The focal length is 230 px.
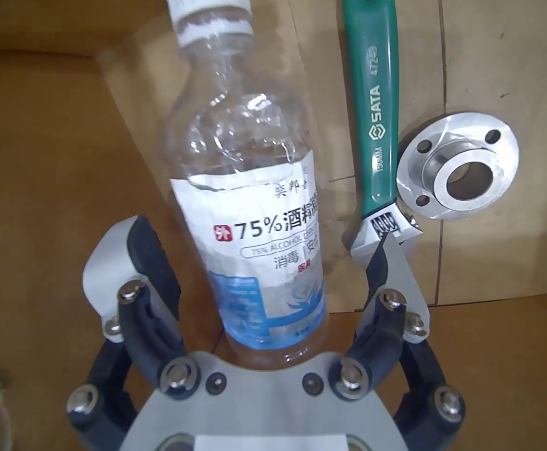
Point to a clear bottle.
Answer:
[236,170]

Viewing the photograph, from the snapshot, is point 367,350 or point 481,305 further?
point 481,305

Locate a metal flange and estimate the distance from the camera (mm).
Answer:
(457, 165), 108 mm

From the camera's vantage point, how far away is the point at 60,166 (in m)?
0.112

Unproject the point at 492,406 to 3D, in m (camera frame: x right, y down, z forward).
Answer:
(0.120, 0.099, 0.112)

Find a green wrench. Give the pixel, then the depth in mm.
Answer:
[371,95], 105 mm

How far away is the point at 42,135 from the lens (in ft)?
0.342

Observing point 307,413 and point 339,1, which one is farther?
point 339,1

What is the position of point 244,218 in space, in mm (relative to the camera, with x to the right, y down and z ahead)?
(-11, -2, 83)

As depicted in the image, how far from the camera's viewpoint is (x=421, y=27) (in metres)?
0.094

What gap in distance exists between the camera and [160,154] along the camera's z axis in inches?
5.90

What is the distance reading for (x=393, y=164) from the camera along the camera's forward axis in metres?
0.120

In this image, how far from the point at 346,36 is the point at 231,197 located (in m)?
0.093

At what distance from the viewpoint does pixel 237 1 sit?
0.244ft

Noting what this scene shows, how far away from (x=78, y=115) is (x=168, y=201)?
0.074 m

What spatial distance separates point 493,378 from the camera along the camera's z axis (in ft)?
0.401

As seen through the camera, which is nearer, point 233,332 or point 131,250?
point 131,250

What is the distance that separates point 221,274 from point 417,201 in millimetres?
116

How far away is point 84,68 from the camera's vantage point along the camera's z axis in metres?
0.121

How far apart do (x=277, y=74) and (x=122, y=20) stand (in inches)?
3.23
